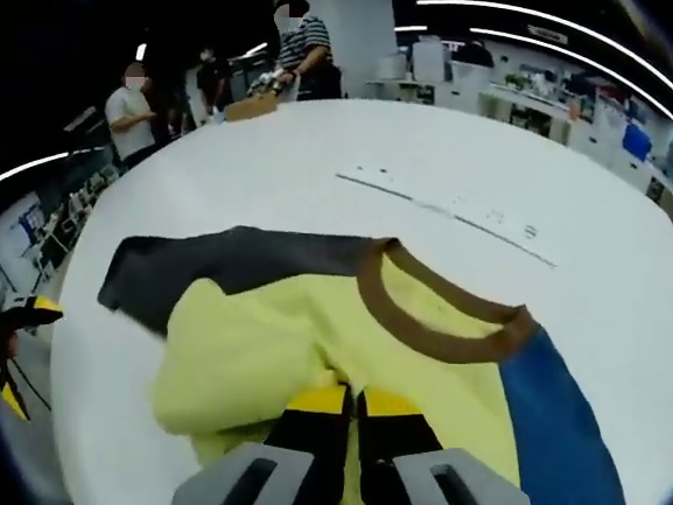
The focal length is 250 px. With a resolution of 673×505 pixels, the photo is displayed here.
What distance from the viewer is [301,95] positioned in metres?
1.223

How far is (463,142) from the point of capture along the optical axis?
376mm

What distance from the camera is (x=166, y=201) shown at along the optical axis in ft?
1.325

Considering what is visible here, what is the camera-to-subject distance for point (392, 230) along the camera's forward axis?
222 millimetres

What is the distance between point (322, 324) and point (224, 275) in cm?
11.1

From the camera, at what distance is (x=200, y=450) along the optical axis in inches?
3.65

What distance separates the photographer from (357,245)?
20.8 centimetres

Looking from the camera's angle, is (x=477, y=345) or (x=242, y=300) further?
(x=242, y=300)

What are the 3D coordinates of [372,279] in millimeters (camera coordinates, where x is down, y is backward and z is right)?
(19, -178, 26)

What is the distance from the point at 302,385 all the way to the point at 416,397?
0.200 feet

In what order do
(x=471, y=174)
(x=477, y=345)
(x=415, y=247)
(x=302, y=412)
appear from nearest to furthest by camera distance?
(x=302, y=412), (x=477, y=345), (x=415, y=247), (x=471, y=174)

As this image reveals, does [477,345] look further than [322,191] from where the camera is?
No

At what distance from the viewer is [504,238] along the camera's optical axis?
0.632 ft

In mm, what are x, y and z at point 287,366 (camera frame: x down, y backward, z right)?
(55, -110, -24)

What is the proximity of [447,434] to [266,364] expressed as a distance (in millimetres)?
100

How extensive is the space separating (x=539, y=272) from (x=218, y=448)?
262mm

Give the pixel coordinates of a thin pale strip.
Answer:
(447,212)

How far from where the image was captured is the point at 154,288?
21.3 cm
